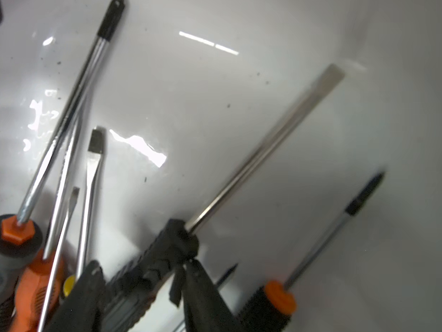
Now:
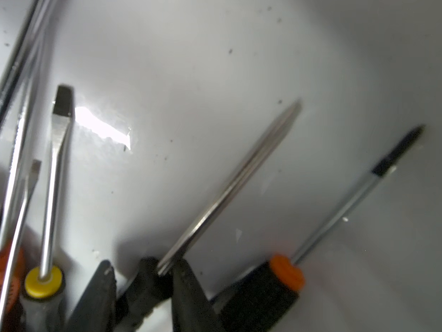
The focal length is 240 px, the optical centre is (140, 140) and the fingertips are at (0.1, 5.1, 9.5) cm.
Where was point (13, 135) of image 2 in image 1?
[61, 167]
